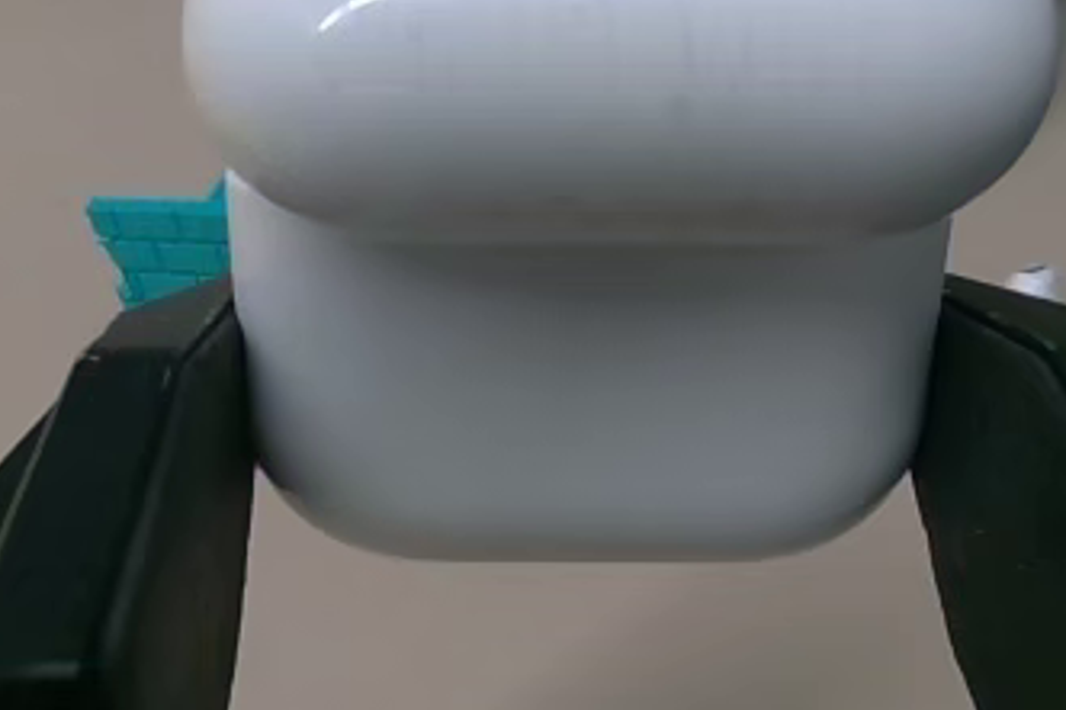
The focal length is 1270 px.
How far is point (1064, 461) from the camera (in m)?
0.072
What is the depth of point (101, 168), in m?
0.324
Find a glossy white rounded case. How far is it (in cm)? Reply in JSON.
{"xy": [624, 232], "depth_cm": 7.3}
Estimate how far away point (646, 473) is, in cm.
8.7
